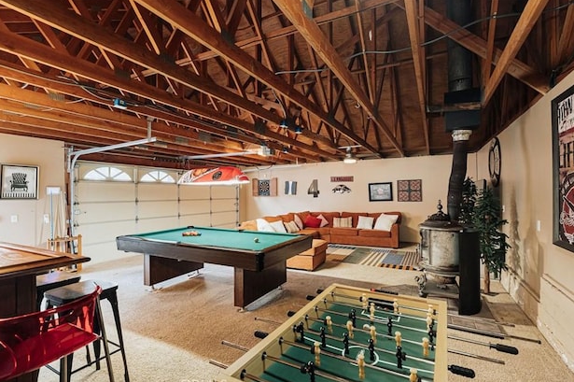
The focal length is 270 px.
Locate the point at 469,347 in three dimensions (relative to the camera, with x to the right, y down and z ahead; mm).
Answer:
(1820, 1559, 2617)

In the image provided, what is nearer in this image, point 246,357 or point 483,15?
point 246,357

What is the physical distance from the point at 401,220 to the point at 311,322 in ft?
24.3

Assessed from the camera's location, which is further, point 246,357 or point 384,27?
point 384,27

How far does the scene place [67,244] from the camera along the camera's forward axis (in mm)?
5723

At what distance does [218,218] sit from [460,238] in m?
8.34

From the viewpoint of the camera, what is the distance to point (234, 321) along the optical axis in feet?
10.7

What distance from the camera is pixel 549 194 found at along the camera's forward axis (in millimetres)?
2746

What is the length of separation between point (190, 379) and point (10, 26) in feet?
13.2

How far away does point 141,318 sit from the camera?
11.1 ft

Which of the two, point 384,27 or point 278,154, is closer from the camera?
point 384,27

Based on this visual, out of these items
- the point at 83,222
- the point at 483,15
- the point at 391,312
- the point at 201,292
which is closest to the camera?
the point at 391,312

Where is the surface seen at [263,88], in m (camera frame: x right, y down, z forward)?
(-0.47, -2.07, 5.46)

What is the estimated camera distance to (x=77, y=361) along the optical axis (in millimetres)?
2593

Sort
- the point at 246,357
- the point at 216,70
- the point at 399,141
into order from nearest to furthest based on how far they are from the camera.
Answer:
the point at 246,357 → the point at 216,70 → the point at 399,141

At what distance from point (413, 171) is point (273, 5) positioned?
250 inches

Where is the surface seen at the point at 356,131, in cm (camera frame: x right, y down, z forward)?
(199, -171, 769)

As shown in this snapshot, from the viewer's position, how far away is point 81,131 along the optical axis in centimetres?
477

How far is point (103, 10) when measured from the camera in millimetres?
3156

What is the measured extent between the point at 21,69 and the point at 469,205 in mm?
6511

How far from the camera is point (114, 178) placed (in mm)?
7103

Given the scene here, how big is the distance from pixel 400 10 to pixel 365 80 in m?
1.77

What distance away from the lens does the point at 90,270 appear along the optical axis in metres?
5.73
